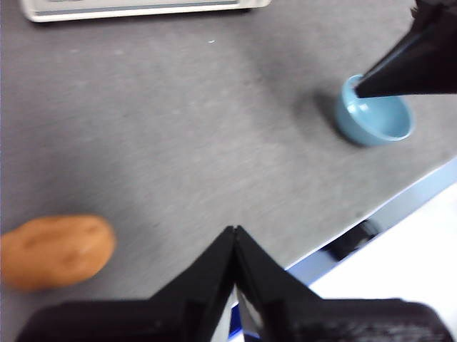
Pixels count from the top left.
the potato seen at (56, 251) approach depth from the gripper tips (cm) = 12.7
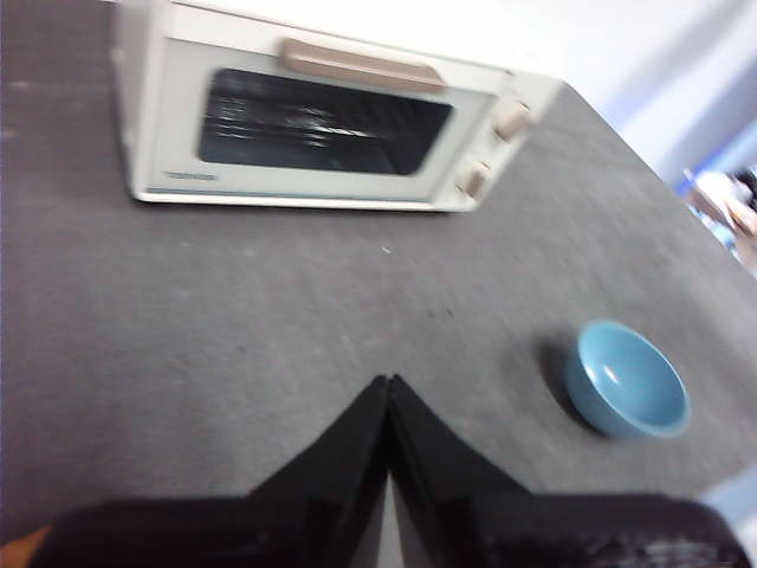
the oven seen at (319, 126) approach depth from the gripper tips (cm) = 37.3
